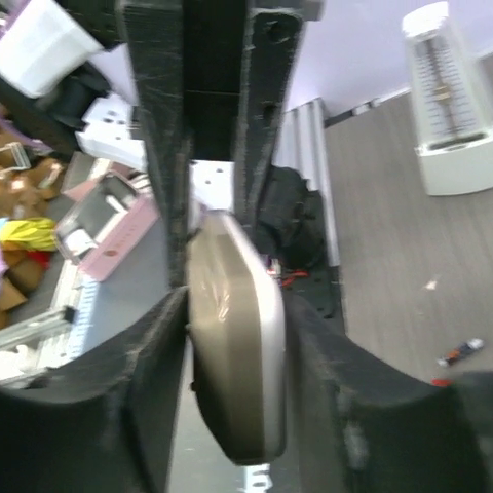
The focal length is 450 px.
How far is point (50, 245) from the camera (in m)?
2.56
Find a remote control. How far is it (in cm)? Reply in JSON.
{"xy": [237, 361], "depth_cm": 10.5}
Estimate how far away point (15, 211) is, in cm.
298.4
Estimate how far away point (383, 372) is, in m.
0.08
